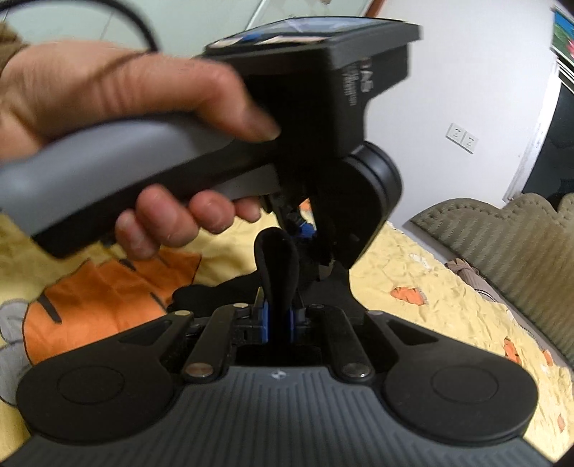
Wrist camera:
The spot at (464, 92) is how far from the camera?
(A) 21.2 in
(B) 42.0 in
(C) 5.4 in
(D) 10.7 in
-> B
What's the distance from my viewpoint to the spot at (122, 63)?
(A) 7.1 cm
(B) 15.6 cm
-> A
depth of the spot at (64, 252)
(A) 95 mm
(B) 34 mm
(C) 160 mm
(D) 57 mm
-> A
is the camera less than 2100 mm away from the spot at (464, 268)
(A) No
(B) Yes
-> B
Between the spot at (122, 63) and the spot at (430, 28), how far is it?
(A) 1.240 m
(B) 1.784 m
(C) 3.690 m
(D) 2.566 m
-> B
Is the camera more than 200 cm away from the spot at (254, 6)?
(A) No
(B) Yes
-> A
